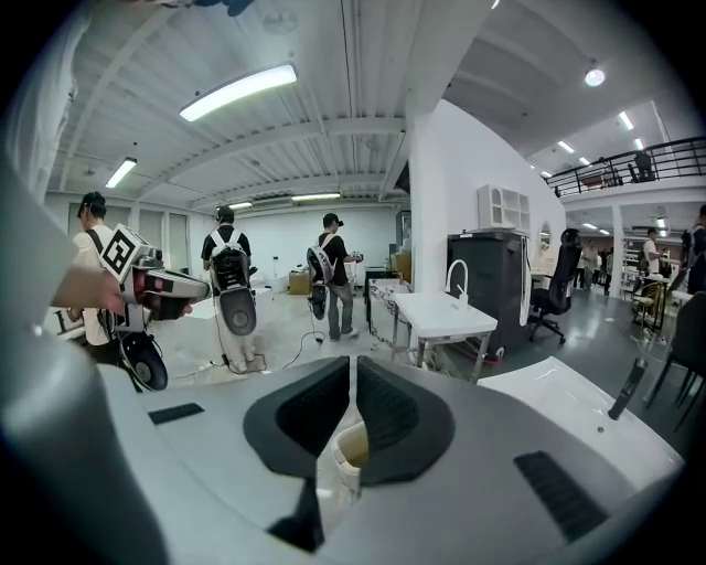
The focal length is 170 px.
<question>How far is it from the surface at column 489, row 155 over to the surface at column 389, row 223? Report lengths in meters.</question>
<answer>3.017 meters</answer>
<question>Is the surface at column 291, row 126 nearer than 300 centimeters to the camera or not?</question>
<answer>yes</answer>
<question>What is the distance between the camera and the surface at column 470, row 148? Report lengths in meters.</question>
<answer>2.055 meters</answer>
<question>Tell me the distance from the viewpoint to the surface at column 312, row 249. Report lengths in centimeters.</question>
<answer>177.1 centimeters</answer>
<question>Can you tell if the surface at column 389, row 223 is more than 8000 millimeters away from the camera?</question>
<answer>no</answer>
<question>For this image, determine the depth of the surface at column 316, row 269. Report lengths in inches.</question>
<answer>72.5 inches</answer>
